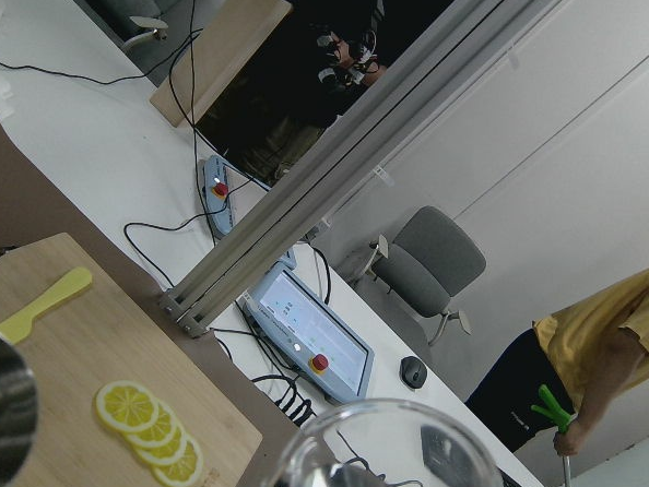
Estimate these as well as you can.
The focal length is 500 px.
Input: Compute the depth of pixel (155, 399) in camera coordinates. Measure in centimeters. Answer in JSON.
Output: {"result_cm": 50.4}
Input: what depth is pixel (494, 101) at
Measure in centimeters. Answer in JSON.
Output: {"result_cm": 224.9}
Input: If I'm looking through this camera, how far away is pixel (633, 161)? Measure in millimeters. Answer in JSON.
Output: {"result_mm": 2200}
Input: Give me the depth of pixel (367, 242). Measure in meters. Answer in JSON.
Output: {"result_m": 2.594}
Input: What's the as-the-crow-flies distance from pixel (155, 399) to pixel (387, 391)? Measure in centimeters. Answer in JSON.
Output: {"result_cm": 71.1}
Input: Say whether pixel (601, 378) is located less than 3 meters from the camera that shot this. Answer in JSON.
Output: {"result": true}
